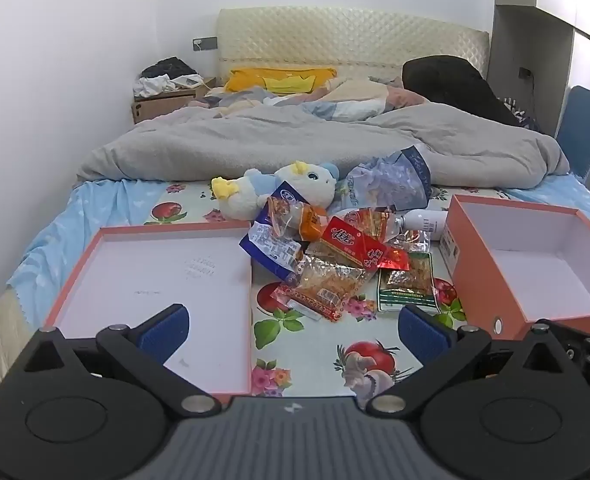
- camera range gap the white bottle @ <427, 220> over the flowered bed sheet @ <317, 359>: 18.5cm.
- camera range gap the tissue pack @ <390, 179> over the red packet @ <353, 242>: 12.1cm.
- camera range gap the grey duvet @ <295, 142> over the shallow orange lid @ <79, 276>: 35.1cm.
- camera range gap the plush toy @ <295, 186> over the snacks @ <330, 259>: 8.3cm.
- camera range gap the spot at <258, 135> over the green-edged packet @ <407, 289>: 34.3cm.
- camera range gap the spot at <262, 13> over the spot at <368, 300>: 118.2cm.
